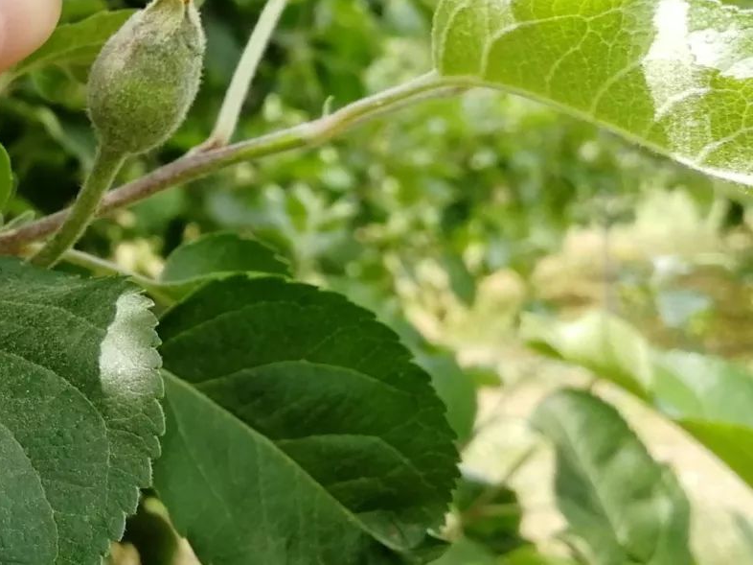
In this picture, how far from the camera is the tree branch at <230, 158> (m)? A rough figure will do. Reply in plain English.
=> Its depth is about 0.26 metres.
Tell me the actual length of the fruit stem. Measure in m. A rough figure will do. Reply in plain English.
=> 0.02 metres or so.
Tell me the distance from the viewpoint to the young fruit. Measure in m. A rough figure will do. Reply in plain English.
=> It's about 0.24 metres away.
